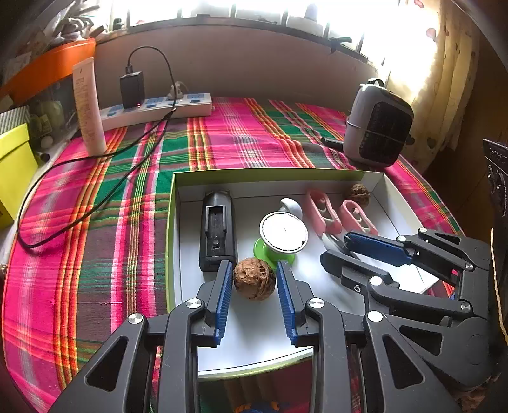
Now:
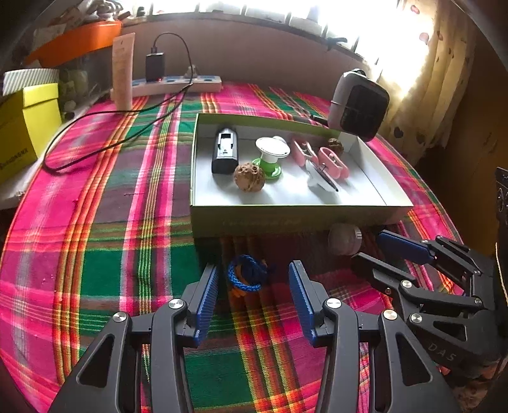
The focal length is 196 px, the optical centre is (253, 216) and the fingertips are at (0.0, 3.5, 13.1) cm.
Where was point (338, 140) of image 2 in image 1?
[363, 186]
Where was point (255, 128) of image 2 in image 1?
[256, 183]
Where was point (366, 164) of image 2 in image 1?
[393, 208]
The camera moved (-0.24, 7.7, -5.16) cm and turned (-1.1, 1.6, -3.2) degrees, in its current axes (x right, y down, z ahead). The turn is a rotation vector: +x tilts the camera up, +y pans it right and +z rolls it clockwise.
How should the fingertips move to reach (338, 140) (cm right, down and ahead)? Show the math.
In image 1: (363, 186)
Lens distortion: too large to triangulate
Depth by eye ≈ 24.2 cm
Right of the camera ≈ 11.8 cm
Down from the camera ≈ -10.5 cm
Offset = (right, down, depth) - fingertips = (11.8, -10.5, 24.2) - (0.0, 3.5, 13.1) = (11.8, -14.0, 11.1) cm
If I closed now, would that point be between the fingertips? no
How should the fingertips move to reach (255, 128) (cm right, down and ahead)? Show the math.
In image 1: (256, 183)
Lens distortion: too large to triangulate
Depth by eye ≈ 22.8 cm
Right of the camera ≈ 0.2 cm
Down from the camera ≈ -11.0 cm
Offset = (right, down, depth) - fingertips = (0.2, -11.0, 22.8) - (0.0, 3.5, 13.1) = (0.2, -14.5, 9.7) cm
If I closed now, would that point be between the fingertips? no
